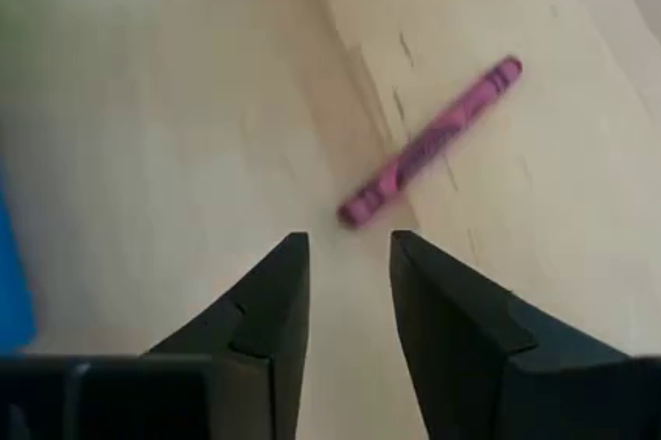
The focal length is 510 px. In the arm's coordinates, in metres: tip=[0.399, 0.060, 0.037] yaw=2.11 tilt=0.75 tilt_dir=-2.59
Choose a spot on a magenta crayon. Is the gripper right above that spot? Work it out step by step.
Magenta crayon: at (431, 140)
Where the gripper would land: (345, 283)
Error right in the picture ≈ 0.029 m
Error up in the picture ≈ 0.047 m
Picture right, in the arm's axes = (cos(yaw), sin(yaw)) = (cos(2.11), sin(2.11)) = (-0.513, 0.858)
Picture up, in the arm's axes = (-sin(yaw), cos(yaw)) = (-0.858, -0.513)
Move = error right × picture right + error up × picture up = 0.029 × (-0.513, 0.858) + 0.047 × (-0.858, -0.513) = (-0.055, 0.001) m
New position = tip + move = (0.399, 0.060) + (-0.055, 0.001) = (0.344, 0.061) m
Distance to move = √((-0.055)² + 0.001²) = 0.055 m
Lined up (within 0.02 m)? 0.055 ≥ 0.02, so no
